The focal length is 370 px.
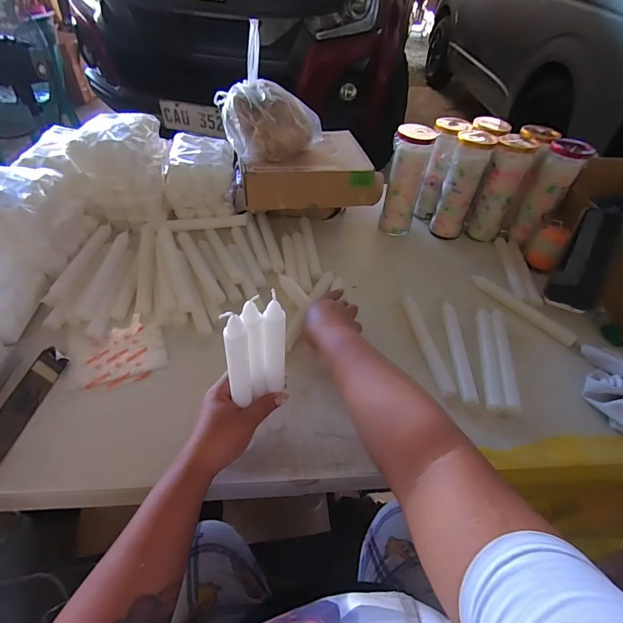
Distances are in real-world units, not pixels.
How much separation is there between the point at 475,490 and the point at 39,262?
67.0 cm

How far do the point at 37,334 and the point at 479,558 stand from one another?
609 millimetres

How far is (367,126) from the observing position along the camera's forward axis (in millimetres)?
1991

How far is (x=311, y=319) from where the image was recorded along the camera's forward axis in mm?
513

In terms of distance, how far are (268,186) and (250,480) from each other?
21.13 inches

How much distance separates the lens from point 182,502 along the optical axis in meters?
0.345

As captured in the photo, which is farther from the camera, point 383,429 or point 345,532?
point 345,532

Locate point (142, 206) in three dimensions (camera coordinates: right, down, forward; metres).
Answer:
(-0.321, -0.199, 0.705)

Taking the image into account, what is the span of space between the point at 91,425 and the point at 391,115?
2.154 m

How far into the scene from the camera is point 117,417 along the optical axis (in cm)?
48.2

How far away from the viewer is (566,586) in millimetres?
210

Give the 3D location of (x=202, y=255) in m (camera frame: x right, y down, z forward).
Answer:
(-0.198, -0.101, 0.676)

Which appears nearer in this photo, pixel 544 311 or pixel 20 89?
pixel 544 311

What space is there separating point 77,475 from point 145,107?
83.57 inches

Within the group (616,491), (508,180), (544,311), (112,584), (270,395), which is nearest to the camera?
(112,584)

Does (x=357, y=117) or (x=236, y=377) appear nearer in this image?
(x=236, y=377)

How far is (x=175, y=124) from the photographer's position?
190.9cm

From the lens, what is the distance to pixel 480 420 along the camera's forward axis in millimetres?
505

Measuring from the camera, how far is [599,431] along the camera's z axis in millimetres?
508

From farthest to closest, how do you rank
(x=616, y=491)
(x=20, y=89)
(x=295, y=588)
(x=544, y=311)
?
1. (x=20, y=89)
2. (x=295, y=588)
3. (x=544, y=311)
4. (x=616, y=491)

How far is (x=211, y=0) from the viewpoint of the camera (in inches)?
64.65

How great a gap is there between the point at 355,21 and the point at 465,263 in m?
1.644

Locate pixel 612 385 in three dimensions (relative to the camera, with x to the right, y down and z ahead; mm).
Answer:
(427, 105, 525)
